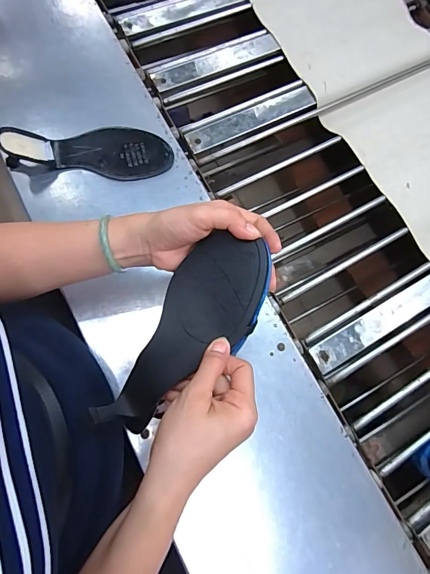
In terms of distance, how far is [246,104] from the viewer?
2.057ft

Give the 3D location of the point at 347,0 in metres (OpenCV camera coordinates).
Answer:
(0.282, -0.610, 0.715)

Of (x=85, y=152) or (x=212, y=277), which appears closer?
(x=212, y=277)

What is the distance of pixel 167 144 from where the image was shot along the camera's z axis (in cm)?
56.0

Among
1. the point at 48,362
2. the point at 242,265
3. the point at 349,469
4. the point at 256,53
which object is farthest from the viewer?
the point at 256,53

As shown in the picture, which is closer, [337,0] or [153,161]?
[153,161]

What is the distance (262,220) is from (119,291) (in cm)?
25.2

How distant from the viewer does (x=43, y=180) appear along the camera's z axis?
1.822 ft

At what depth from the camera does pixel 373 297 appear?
1.931 ft

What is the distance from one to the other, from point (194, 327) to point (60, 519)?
0.644ft

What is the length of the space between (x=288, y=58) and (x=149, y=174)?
0.37 metres

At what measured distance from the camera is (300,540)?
0.49 meters

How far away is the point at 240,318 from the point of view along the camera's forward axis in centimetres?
34.1

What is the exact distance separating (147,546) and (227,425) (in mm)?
95

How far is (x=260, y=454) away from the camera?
1.661 ft

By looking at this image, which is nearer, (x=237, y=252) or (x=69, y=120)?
(x=237, y=252)

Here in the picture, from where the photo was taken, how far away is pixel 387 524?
504mm

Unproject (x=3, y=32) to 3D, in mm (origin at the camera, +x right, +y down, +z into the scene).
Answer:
(-368, -444, 623)

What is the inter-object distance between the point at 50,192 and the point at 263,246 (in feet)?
1.25

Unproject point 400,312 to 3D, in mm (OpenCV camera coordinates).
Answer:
(288, 36, 582)

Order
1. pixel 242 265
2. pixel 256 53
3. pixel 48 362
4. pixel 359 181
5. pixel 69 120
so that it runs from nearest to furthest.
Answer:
pixel 242 265 → pixel 48 362 → pixel 69 120 → pixel 256 53 → pixel 359 181

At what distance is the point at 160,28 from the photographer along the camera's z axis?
0.64m

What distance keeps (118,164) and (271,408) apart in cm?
40.3
